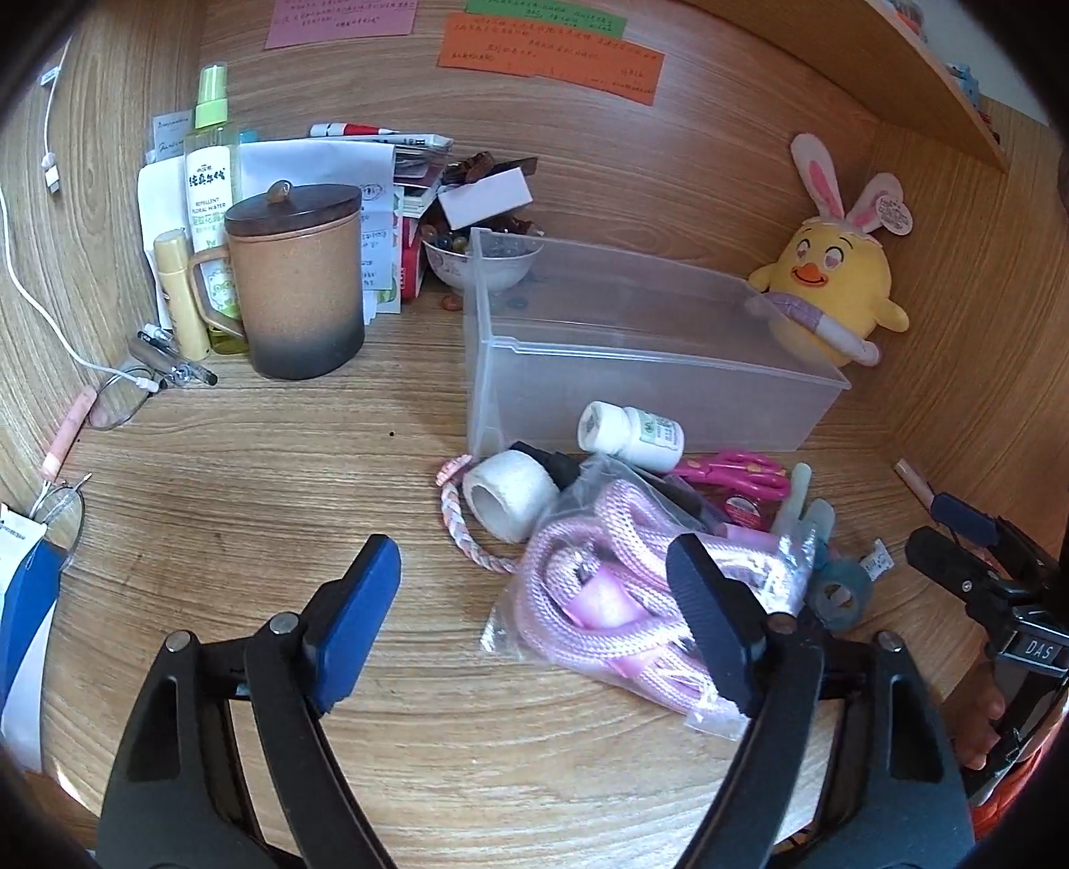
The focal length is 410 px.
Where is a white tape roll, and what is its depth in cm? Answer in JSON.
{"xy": [510, 494], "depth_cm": 16.9}
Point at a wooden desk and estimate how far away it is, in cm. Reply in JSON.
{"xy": [266, 468], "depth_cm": 18.9}
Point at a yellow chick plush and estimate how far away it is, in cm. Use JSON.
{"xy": [836, 280], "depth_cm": 31.8}
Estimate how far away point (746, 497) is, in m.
0.220
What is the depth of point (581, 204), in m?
0.375
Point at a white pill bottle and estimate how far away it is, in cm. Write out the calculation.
Pixel: (632, 435)
Edge pixels: (579, 421), (683, 452)
Size in the image = √((683 - 579)² + (452 - 421)²) = 109 px
Actual size ≈ 5.6 cm
Distance from the camera = focal length · actual size / size in the image = 410 · 5.6 / 109 = 21.1 cm
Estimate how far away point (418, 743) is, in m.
0.116
